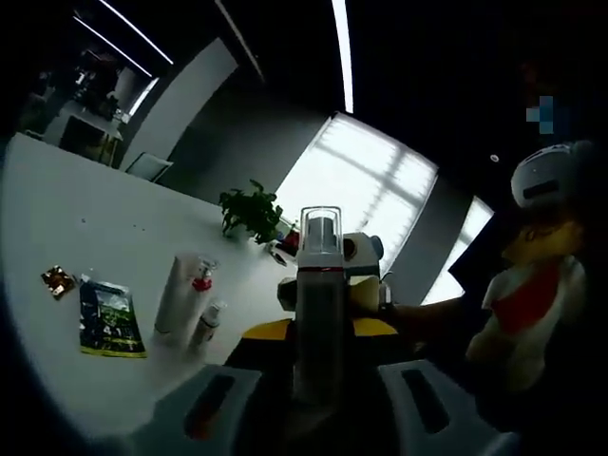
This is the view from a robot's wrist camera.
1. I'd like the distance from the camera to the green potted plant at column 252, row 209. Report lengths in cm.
Somewhere near 101.8cm.
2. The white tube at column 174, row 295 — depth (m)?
Maybe 0.224m.
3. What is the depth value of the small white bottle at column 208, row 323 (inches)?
The camera is 10.4in from the small white bottle at column 208, row 323.
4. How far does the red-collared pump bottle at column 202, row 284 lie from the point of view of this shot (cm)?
I'd say 28.4cm.
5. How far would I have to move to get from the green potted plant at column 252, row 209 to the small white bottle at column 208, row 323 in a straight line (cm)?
About 80.4cm apart.
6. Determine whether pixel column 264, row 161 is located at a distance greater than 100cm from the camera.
Yes
